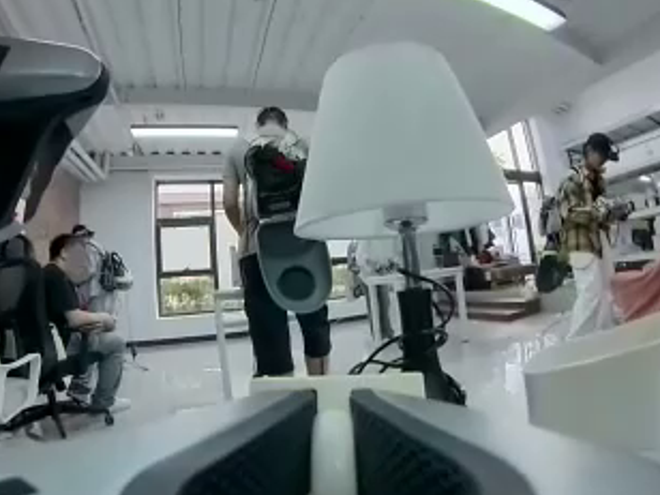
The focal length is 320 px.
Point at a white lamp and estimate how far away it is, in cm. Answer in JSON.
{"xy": [397, 146], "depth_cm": 23.9}
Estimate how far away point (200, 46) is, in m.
2.579
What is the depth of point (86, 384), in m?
1.914
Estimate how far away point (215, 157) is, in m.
5.207
